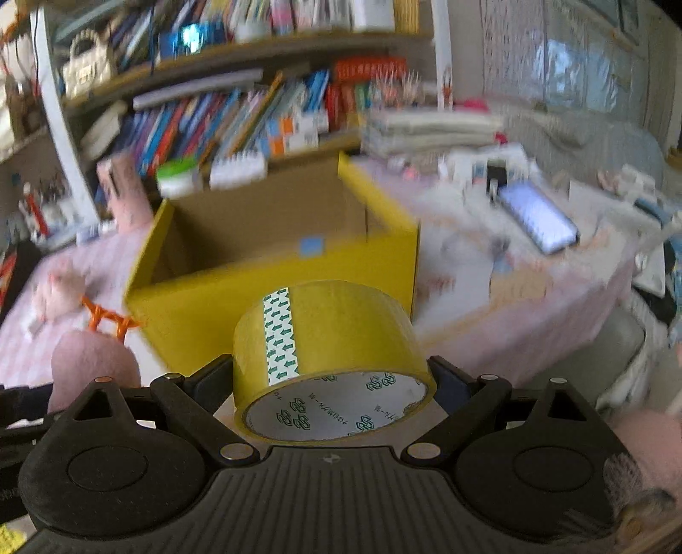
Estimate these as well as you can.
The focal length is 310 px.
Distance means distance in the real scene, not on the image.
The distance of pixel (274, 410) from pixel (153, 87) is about 31.7 in.
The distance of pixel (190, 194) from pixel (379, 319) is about 14.3 in.
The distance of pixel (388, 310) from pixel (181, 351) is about 8.6 in.
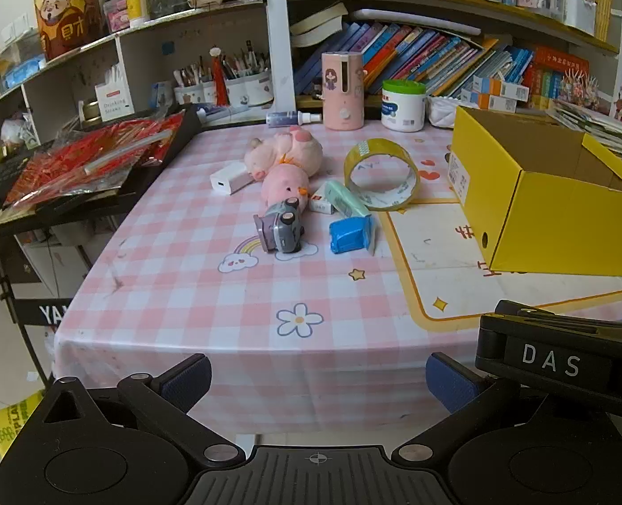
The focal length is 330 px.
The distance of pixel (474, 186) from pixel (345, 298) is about 8.4 in.
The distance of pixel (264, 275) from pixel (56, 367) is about 11.2 in.
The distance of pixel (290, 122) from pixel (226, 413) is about 23.3 in.
